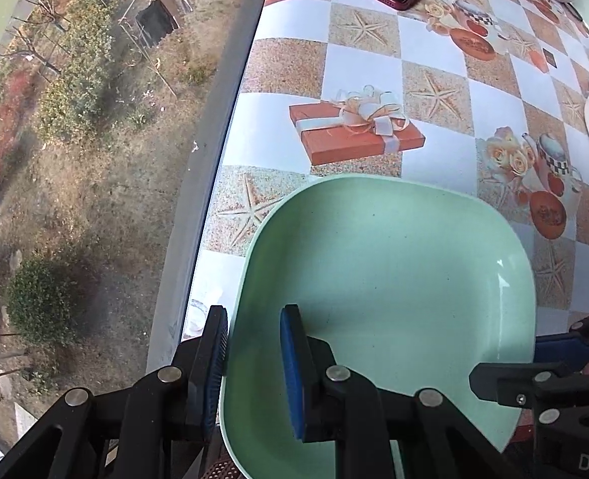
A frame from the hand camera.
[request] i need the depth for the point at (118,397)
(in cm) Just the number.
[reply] 6.8
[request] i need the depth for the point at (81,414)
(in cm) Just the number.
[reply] 5.4
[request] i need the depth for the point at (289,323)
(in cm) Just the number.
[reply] 11.1
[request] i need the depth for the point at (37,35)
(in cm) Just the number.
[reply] 127.6
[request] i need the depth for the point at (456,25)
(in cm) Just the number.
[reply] 23.3
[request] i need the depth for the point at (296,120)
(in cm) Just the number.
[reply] 21.8
